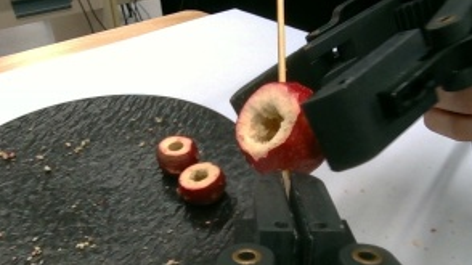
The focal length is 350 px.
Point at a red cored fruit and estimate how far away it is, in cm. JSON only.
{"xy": [275, 135], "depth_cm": 11.0}
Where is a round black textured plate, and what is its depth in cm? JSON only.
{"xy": [50, 230], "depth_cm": 20.3}
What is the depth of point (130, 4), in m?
1.474
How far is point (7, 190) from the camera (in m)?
0.221
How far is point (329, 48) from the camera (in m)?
0.150
